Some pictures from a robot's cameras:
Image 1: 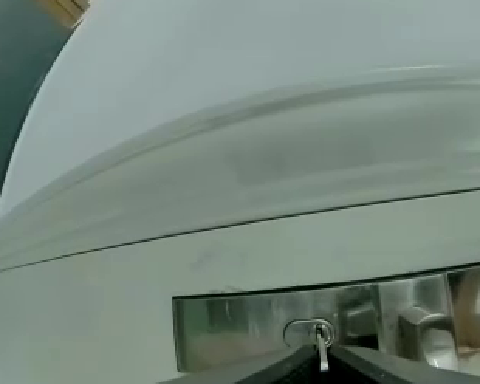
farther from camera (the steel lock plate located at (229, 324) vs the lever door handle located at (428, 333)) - The steel lock plate.
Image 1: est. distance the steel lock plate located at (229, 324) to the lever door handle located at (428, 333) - 14 cm.
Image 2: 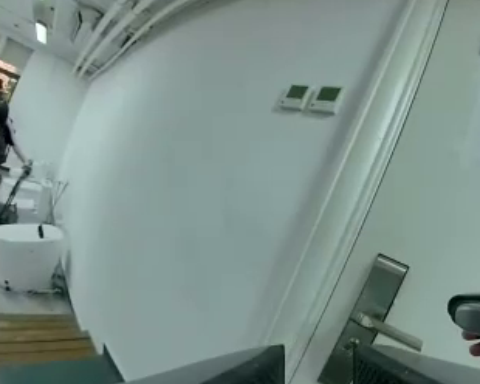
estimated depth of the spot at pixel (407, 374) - 5 cm.
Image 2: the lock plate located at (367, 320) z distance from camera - 37 cm.
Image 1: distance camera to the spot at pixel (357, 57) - 21 cm.
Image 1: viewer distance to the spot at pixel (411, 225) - 14 cm.
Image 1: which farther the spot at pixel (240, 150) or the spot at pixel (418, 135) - The spot at pixel (240, 150).
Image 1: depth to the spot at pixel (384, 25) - 22 cm.
